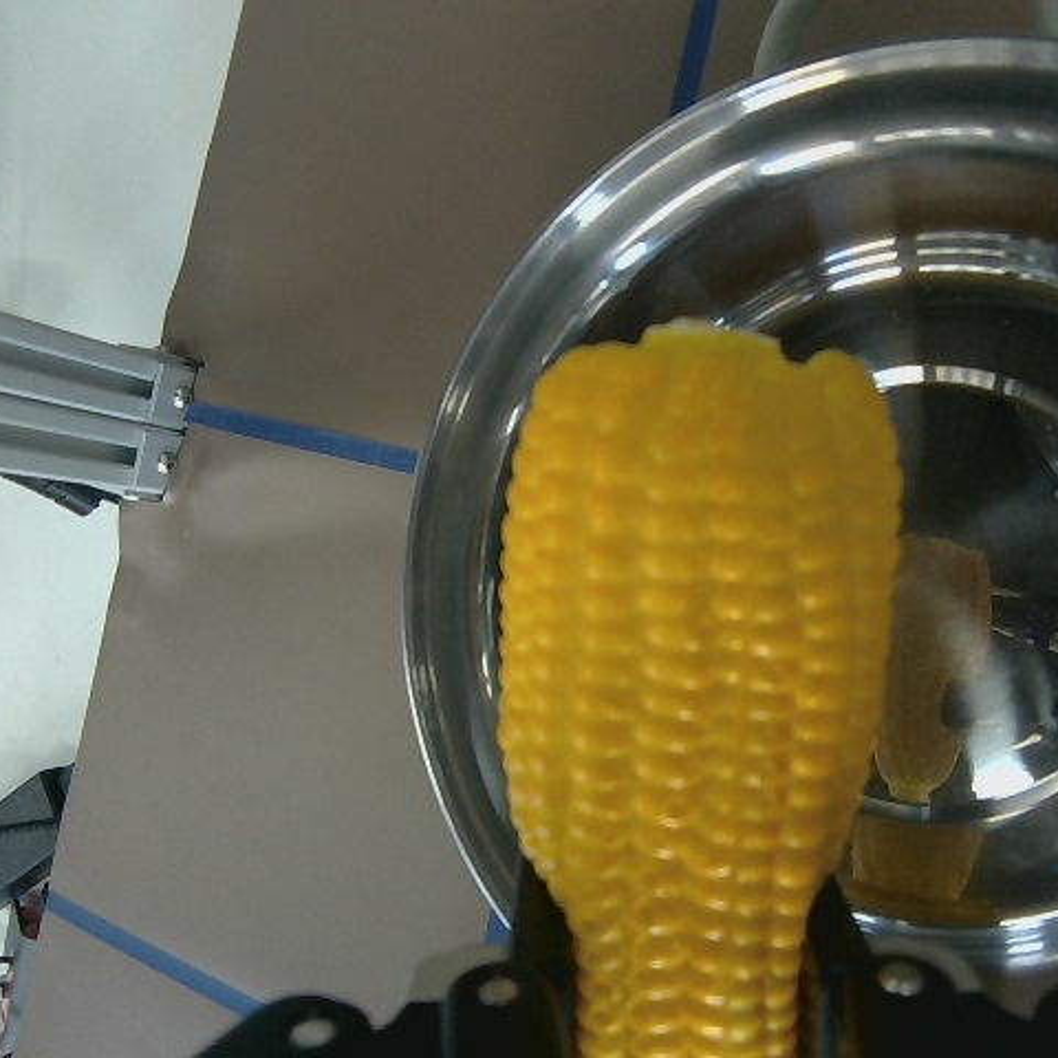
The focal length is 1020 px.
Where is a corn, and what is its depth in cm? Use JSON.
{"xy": [702, 523], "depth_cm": 11.3}
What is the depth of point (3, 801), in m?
0.58
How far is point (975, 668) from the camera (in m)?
0.30
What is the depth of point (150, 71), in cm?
59.5
